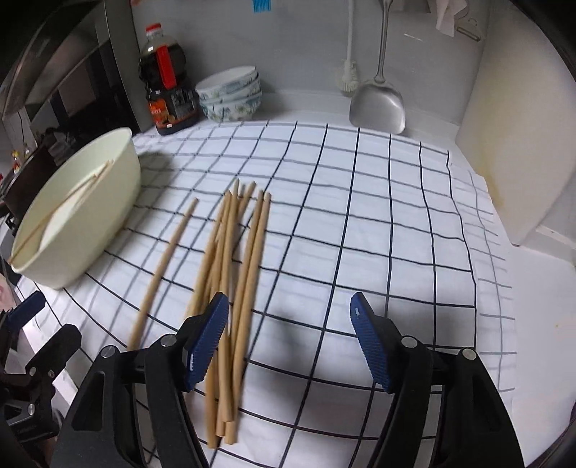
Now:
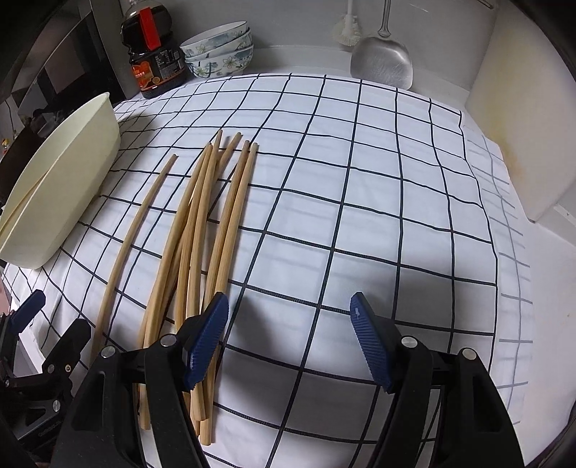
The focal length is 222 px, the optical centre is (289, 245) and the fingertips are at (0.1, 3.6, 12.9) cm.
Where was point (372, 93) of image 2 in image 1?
[368, 140]
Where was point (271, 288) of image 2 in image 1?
[286, 316]
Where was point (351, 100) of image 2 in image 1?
[350, 149]
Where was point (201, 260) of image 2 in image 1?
[228, 293]
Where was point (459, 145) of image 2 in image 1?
[446, 184]
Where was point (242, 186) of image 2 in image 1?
[259, 230]
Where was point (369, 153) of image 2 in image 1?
[365, 201]
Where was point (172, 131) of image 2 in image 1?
[192, 174]
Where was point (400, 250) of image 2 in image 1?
[388, 284]
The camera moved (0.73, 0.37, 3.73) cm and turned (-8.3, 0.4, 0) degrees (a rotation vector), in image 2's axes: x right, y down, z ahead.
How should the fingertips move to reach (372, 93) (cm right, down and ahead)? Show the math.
Match in image 1: (368, 140)
Lens distortion: too large to triangulate
Estimated depth ≈ 21.2 cm
Right of the camera ≈ 10.2 cm
Down from the camera ≈ -18.9 cm
Offset = (right, down, depth) - fingertips = (10.2, -18.9, 21.2) - (0.1, 3.6, 12.9) = (10.1, -22.5, 8.3) cm
Would closing now pinch that exact spot? no
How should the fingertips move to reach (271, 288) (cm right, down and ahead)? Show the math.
Match in image 1: (286, 316)
Lens distortion: small
Corrected for the turn = (286, 316) rotated by (8.3, -0.4, 0) degrees = (285, 282)
Parallax in x = 285 - 271 = 14 px
Pixels from centre = 285 - 289 = -4 px
Depth = (focal length * move right - pixels from centre * move ahead) / parallax = (222 * 0.73 - (-4) * 3.73) / 14 = (162.06 - (-14.92)) / 14 = 176.98 / 14 = 12.6 cm
Right of the camera = (x - centre x) * depth / focal length = (271 - 289) * 12.6 / 222 = -1.0 cm
Down from the camera = (y - centre y) * depth / focal length = (288 - 245) * 12.6 / 222 = 2.4 cm
Offset = (right, down, depth) - fingertips = (-1.0, 2.4, 12.6) - (0.1, 3.6, 12.9) = (-1.1, -1.2, -0.3) cm
Would closing now pinch that exact spot? maybe
